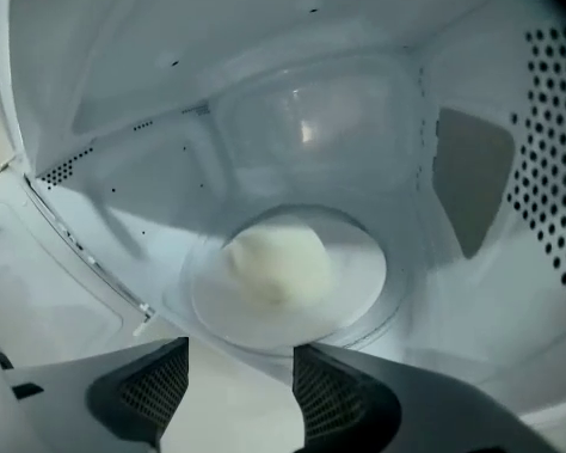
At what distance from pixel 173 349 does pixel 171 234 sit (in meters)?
0.189

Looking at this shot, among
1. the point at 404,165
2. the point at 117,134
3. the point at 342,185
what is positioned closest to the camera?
the point at 117,134

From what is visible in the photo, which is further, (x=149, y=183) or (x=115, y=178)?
(x=149, y=183)

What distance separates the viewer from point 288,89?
0.723 ft

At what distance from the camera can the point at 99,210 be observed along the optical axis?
4.91 inches

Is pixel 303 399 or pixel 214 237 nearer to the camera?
pixel 303 399

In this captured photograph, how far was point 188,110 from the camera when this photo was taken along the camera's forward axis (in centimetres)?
20.5

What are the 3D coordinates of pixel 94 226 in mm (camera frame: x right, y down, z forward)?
(-181, -6, 119)

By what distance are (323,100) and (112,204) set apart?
279mm

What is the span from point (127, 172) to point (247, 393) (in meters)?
0.256

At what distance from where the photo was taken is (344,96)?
0.672 feet

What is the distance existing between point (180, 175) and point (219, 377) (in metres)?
0.256

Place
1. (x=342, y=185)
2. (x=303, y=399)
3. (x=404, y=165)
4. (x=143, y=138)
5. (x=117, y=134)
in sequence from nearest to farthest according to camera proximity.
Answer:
(x=303, y=399) → (x=117, y=134) → (x=143, y=138) → (x=404, y=165) → (x=342, y=185)

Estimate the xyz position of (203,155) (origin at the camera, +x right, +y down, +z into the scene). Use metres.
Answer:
(-0.121, -0.115, 0.261)

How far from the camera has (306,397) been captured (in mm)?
65

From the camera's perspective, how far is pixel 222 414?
0.098m

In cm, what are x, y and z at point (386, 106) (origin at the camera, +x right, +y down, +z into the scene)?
(12.5, -14.0, 18.9)

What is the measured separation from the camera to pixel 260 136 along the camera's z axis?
10.70 inches

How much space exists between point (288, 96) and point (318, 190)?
0.450 feet

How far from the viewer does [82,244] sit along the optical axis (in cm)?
10.6

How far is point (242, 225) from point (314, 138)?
0.521 ft

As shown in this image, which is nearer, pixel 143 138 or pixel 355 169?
pixel 143 138

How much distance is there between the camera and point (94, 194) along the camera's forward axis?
0.119 m
